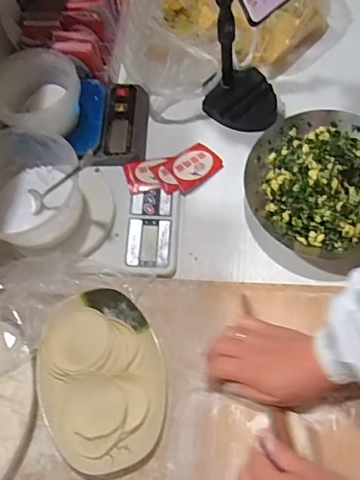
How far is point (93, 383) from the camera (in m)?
0.516
